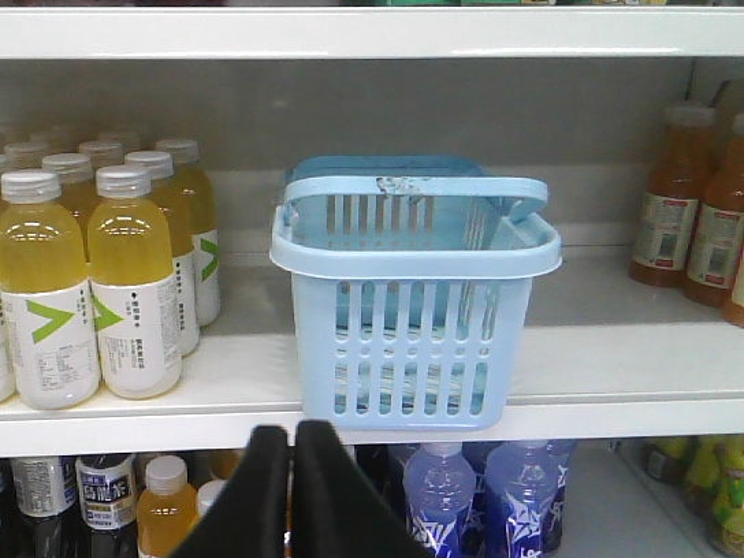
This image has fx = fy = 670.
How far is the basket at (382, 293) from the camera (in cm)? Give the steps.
Actual size: about 15.8 cm
Edge pixels: (293, 293), (528, 293)
Size in pixels = 528 - 293 = 235 px
Distance = focal length * actual size / size in pixels = 670 * 15.8 / 235 = 45.0 cm
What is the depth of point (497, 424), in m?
0.553
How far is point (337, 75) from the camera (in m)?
0.784
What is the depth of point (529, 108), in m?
0.809
